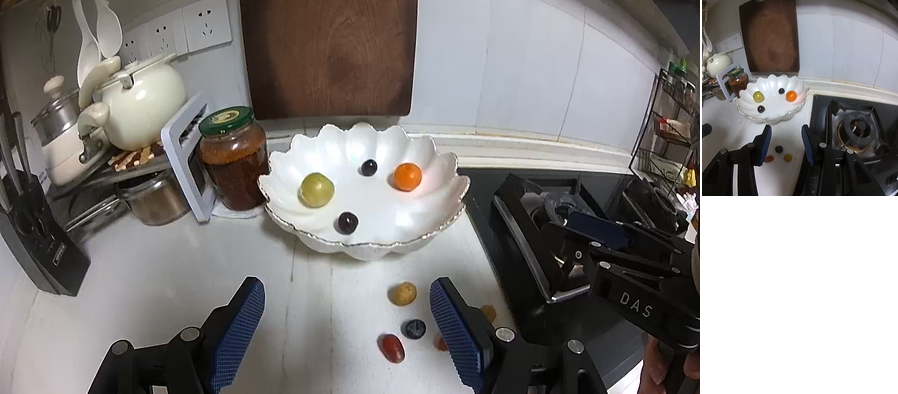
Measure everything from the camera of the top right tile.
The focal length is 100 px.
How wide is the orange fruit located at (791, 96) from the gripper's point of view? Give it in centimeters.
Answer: Close to 4.5 cm.
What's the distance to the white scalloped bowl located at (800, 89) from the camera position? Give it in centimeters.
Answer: Somewhere near 39.7 cm.
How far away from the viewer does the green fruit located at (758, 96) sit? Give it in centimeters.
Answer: The green fruit located at (758, 96) sits about 38.5 cm away.
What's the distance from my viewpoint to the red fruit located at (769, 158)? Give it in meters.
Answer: The depth is 0.216 m.
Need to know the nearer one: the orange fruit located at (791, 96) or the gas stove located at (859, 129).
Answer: The gas stove is in front.
